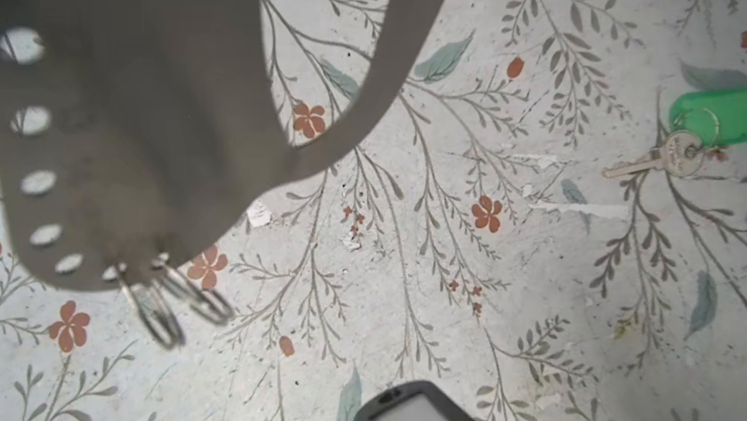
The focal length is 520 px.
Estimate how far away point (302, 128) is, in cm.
23.2
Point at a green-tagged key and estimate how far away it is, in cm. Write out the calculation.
Location: (729, 116)
Edges: (723, 90), (729, 145)
Size in the image = sqrt((729 - 723)^2 + (145 - 90)^2) = 55 px
True size ≈ 2.3 cm
Depth = focal length * true size / size in the image = 520 * 2.3 / 55 = 21.7 cm
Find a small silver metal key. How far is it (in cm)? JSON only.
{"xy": [677, 155], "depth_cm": 22.4}
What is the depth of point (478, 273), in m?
0.223
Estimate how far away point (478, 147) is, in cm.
22.9
